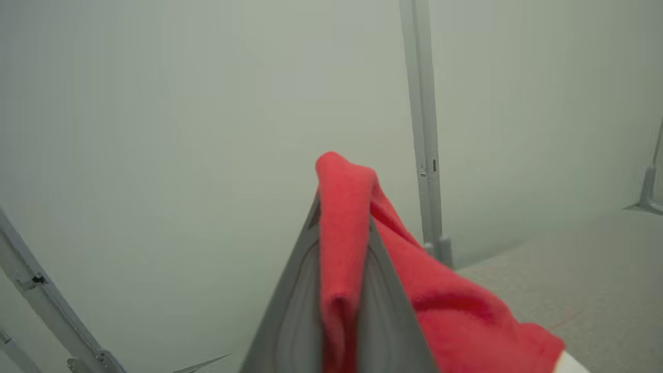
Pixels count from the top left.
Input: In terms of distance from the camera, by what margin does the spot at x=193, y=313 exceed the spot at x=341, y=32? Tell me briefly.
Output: Approximately 0.124 metres.
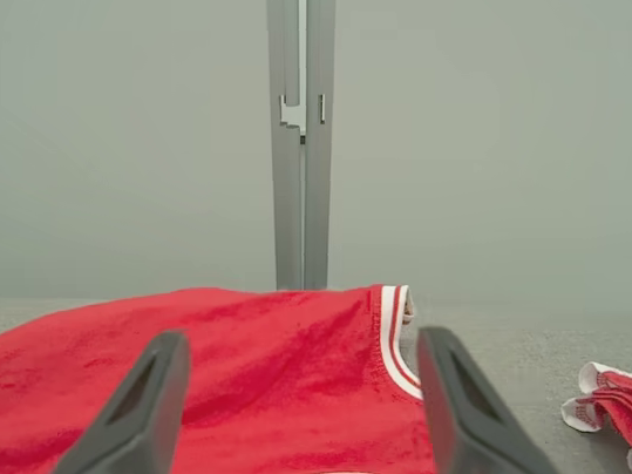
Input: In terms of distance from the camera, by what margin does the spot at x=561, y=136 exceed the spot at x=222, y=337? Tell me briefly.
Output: Approximately 0.386 metres.
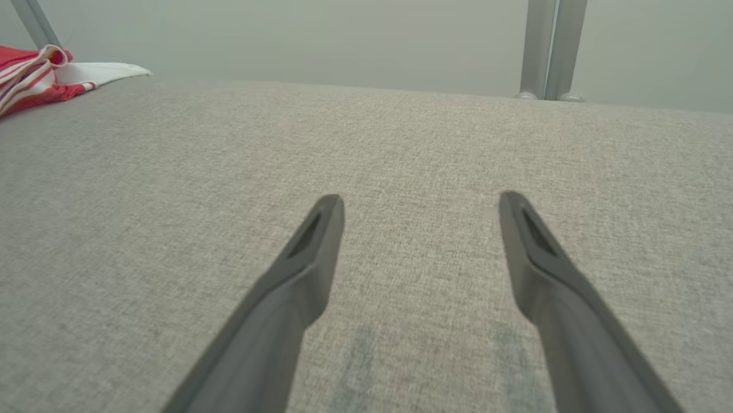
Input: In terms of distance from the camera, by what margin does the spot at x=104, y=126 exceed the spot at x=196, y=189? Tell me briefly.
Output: Approximately 0.085 metres.
